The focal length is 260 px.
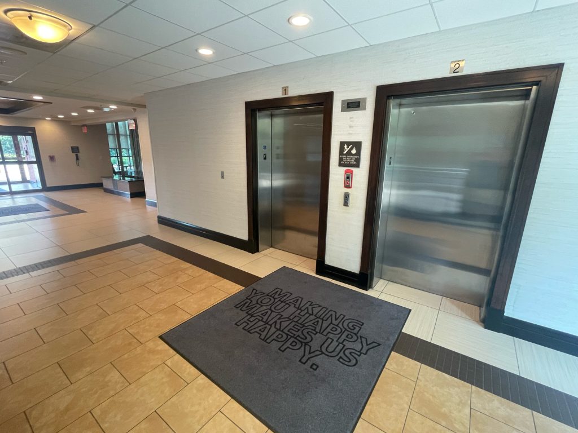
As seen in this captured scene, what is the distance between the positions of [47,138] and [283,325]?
41.4 ft

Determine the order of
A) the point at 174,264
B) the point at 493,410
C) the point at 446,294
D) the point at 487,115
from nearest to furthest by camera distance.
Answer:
1. the point at 493,410
2. the point at 487,115
3. the point at 446,294
4. the point at 174,264

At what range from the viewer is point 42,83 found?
4652 mm

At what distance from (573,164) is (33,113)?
1250 centimetres

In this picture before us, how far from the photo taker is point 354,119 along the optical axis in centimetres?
302

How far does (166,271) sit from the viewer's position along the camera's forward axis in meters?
3.73

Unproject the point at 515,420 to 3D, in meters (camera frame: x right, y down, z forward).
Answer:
(1.51, 1.36, 1.71)

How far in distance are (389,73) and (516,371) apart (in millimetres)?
2979

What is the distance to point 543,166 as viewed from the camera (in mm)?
2186

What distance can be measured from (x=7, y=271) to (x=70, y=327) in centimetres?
221

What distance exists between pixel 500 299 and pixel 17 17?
5.17 meters

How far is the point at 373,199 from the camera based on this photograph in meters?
3.02

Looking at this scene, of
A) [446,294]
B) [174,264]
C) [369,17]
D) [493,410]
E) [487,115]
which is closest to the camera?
[493,410]

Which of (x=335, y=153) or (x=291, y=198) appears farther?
(x=291, y=198)

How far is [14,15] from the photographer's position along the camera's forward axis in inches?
89.4

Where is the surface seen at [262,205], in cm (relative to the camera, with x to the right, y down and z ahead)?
(-45, -19, 437)

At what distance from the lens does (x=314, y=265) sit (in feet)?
13.2

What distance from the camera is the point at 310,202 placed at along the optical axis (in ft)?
13.4

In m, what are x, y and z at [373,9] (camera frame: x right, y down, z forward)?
(0.68, -1.66, 2.05)

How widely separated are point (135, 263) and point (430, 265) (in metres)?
4.25

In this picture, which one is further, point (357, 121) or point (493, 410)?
point (357, 121)

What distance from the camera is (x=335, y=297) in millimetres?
3094

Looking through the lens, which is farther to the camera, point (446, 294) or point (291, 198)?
point (291, 198)
